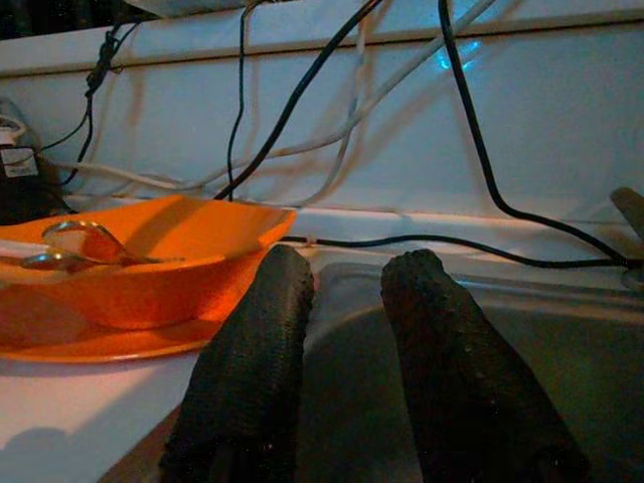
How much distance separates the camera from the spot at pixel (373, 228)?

39.8 centimetres

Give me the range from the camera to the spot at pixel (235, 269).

23.0 centimetres

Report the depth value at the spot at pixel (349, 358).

26.6 centimetres

